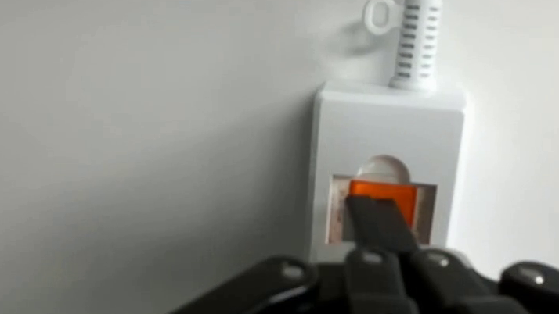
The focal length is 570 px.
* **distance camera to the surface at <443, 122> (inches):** 7.5
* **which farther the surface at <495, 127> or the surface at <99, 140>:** surface at <99, 140>
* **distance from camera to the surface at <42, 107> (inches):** 9.8
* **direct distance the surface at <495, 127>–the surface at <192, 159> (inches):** 4.7
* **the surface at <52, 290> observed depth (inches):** 10.7
